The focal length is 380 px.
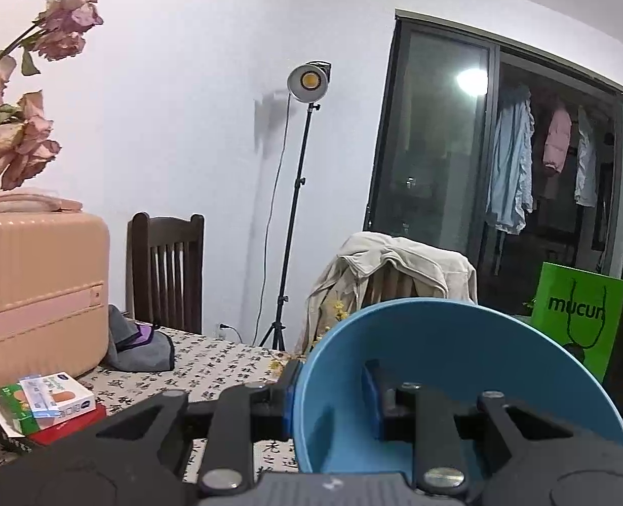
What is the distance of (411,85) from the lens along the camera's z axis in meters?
2.102

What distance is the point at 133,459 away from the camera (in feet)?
0.201

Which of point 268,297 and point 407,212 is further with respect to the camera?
point 407,212

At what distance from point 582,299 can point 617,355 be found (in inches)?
5.99

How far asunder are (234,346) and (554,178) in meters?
3.075

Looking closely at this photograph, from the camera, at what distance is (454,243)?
2.161 meters

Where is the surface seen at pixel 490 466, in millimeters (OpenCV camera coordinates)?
(43, 51, 73)

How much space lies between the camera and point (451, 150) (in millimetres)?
2120

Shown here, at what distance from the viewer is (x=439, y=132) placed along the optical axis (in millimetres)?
2119

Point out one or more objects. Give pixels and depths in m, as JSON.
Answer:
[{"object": "blue bowl", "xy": [460, 374], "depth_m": 0.181}, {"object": "peach suitcase", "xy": [17, 303], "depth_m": 0.340}, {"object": "dark wooden chair", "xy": [166, 273], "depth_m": 1.066}]

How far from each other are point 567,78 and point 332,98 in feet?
5.753

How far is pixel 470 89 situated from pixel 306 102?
111.6 centimetres

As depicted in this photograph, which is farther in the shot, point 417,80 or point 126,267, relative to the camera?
point 417,80

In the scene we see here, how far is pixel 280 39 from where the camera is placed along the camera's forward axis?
6.073ft

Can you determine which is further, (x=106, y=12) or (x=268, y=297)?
(x=268, y=297)

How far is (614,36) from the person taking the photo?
69.87 inches

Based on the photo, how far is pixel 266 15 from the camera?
1552 mm

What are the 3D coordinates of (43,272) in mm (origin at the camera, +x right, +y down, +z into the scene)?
(-333, 18, 384)
